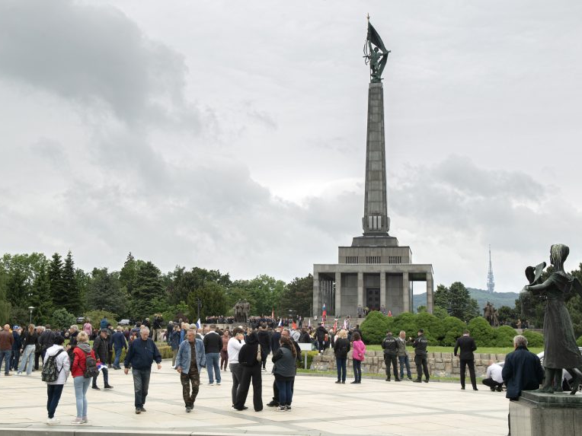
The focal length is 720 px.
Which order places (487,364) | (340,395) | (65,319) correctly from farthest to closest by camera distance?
(65,319) → (487,364) → (340,395)

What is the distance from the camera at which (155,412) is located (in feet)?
50.0

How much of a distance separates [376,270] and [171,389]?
5604cm

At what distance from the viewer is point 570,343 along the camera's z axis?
34.7 feet

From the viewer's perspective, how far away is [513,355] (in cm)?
1172

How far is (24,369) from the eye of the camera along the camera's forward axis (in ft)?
88.6

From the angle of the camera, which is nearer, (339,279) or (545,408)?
(545,408)

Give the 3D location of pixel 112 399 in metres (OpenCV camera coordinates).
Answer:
(-4.41, 4.48, 17.85)

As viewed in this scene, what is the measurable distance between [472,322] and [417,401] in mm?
21955

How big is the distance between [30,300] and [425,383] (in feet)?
212

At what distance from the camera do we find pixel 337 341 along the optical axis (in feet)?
77.0

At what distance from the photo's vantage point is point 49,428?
1284 cm

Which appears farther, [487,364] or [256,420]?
[487,364]

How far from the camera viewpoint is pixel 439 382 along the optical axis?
25.8 meters

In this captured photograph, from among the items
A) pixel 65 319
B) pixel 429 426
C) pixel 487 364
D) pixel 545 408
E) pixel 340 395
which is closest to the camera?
pixel 545 408

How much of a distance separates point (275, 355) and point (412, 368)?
15448mm

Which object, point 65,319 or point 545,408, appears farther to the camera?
point 65,319

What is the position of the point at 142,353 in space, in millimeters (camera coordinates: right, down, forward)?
(-3011, 2742, 14607)

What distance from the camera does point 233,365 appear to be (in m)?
16.3

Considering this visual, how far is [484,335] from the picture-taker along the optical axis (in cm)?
3836

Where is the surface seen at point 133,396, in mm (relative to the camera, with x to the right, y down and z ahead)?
(-3998, 4551, 18361)

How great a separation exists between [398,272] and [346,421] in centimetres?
6144

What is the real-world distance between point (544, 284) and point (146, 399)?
10665mm
